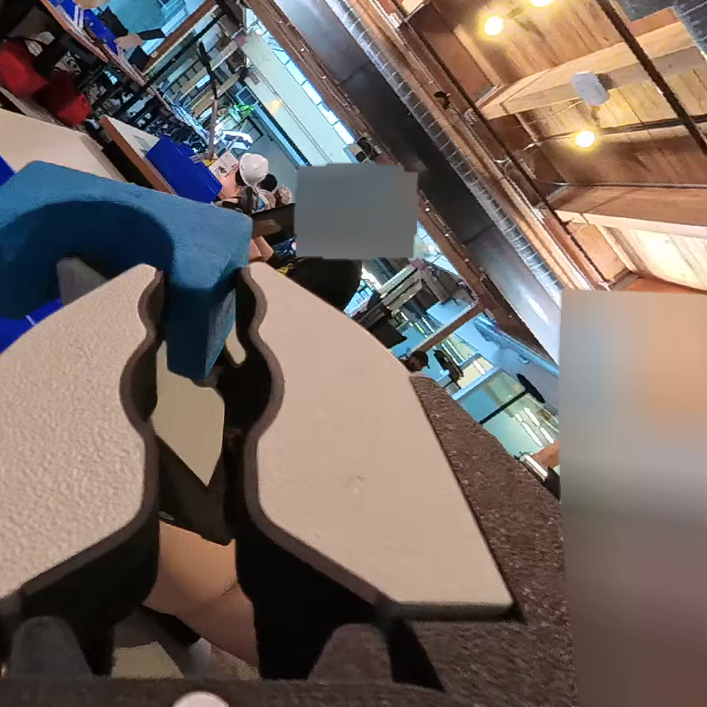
distance from camera to the surface at (525, 502): 8.4 cm
the surface at (429, 627) distance from lens: 6.8 cm
the surface at (163, 406) camera depth: 40.8 cm
measured distance the surface at (79, 364) to the surface at (101, 443): 1.8 cm
measured depth of the surface at (103, 565): 6.5 cm
